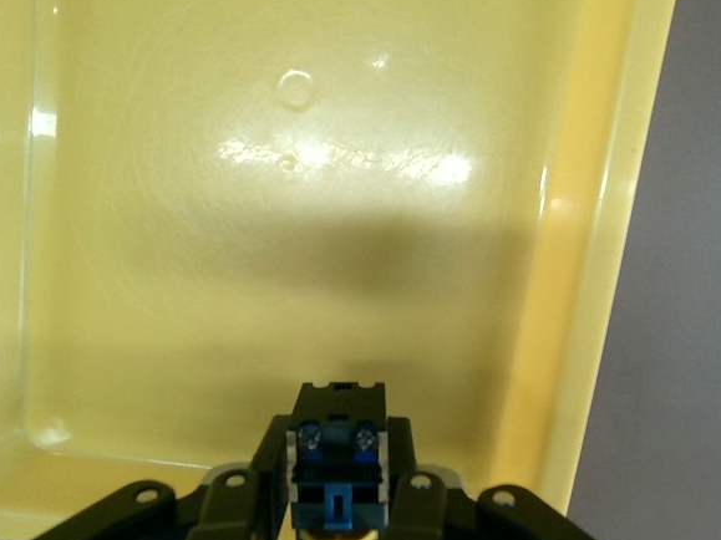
Distance of the point at column 255, row 480 from the lens (centimetres)?
Somewhere near 11.8 cm.
What's the z-distance of the point at column 147, row 19 from the camera (centimetres)?
Depth: 19.6 cm.
What's the range from the camera to the point at column 162, row 126 (centimetres)?
I'd say 20.1 cm.
In three-dimensional space, how far apart are the point at column 255, row 480 and the point at column 162, row 126 (centimetres)?
Somewhere around 15.0 cm.
Report the depth value at the point at column 422, row 280. Answer in centimetres.
Around 20.7 cm.
depth check: the point at column 641, row 20 beyond the point at column 694, row 443?
no
What's the as-the-crow-flies distance from the point at column 694, row 443 to the point at column 641, row 20 (centimetres)?
My estimate is 18.4 cm.
